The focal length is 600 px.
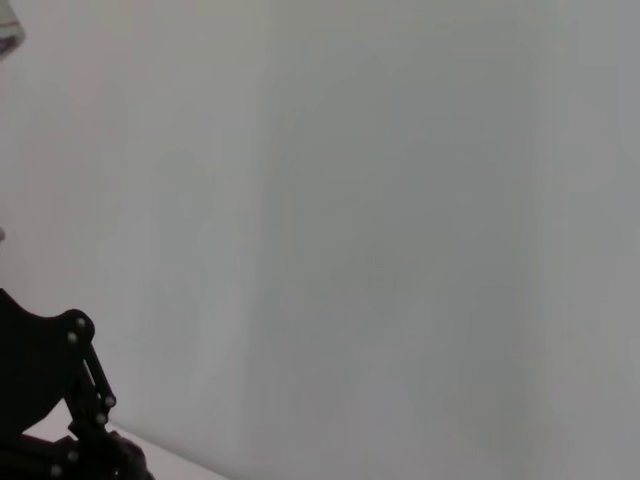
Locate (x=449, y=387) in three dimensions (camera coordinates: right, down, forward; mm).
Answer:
(89, 105, 439)

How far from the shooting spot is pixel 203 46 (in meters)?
0.579

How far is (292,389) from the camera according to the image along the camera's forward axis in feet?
1.758

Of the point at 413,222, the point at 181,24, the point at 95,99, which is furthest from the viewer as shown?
the point at 95,99

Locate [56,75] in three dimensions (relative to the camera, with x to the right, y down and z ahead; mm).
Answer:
(-328, -202, 742)

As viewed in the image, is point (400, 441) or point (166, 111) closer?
point (400, 441)

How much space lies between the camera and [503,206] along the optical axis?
0.407 meters

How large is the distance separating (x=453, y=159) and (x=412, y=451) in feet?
0.726

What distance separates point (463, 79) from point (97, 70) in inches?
17.81

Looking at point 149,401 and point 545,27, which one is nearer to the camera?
point 545,27

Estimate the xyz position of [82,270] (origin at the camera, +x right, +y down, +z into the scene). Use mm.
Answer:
(-297, 35, 742)

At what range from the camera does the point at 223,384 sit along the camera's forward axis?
0.594 m

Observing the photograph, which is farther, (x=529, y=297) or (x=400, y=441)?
(x=400, y=441)

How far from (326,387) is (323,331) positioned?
4.8 cm

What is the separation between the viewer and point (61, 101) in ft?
2.428

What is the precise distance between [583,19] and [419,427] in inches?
11.83

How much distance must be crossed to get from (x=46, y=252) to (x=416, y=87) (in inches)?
22.29

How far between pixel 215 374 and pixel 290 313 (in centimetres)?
12.5

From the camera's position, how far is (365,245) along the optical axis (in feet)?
1.565

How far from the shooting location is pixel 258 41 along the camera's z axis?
1.753 feet

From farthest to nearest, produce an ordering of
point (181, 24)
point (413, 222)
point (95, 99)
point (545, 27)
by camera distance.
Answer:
point (95, 99) > point (181, 24) > point (413, 222) > point (545, 27)

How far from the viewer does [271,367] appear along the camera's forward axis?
55.0 cm

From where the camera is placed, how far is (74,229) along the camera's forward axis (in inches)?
29.27
